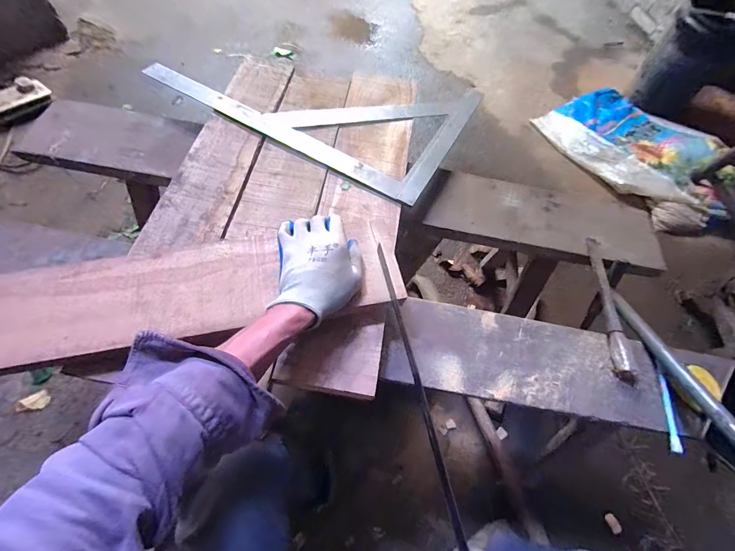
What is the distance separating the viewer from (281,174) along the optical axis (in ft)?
1.865

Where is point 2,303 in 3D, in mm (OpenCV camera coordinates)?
(-445, 35, 398)

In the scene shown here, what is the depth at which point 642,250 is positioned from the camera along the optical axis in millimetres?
628

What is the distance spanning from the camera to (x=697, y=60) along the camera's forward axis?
4.533 ft

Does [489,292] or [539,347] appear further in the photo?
[489,292]

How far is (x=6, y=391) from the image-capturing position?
0.801 metres

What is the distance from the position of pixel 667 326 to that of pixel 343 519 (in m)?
1.287

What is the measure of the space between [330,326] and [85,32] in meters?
1.902

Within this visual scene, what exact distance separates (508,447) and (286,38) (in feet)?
6.546

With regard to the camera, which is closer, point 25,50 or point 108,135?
point 108,135

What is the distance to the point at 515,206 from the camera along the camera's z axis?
2.073 feet

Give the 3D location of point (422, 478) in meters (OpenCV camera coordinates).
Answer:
(0.137, 0.501, 0.807)

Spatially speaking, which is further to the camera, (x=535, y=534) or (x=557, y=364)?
(x=535, y=534)

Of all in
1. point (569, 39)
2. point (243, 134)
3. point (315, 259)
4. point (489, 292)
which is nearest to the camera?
point (315, 259)

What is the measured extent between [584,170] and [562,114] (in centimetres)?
31.4

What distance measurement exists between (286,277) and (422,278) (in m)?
0.721

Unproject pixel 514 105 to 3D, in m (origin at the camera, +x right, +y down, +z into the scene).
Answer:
(0.711, -0.820, 1.578)

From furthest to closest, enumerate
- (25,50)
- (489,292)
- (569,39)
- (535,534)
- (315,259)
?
(569,39) → (25,50) → (489,292) → (535,534) → (315,259)

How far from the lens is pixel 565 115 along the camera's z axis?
1510 mm

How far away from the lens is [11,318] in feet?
1.294

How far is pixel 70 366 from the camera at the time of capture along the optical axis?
38.3 centimetres

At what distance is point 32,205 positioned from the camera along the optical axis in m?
1.051

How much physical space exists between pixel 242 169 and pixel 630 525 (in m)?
1.212
